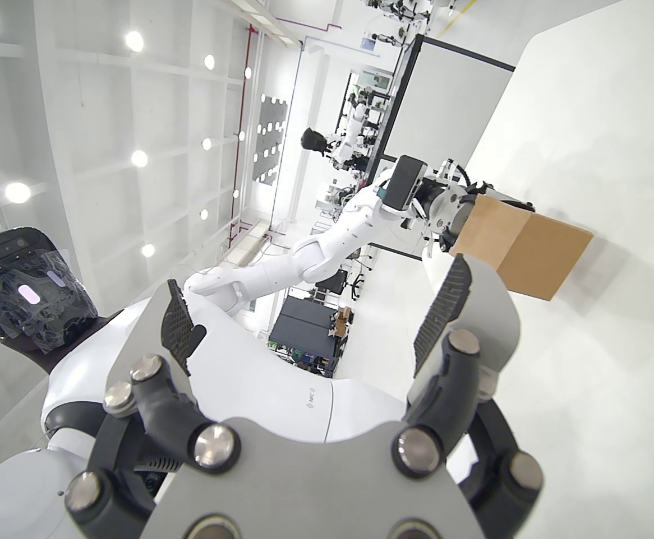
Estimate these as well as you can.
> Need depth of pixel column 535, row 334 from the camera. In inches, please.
~13.8in
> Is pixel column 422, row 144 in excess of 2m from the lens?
no
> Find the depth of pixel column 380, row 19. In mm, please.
~5262mm
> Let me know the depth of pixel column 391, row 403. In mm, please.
~521mm
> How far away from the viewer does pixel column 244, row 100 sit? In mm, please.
~5941mm
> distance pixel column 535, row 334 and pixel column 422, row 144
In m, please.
~0.824m
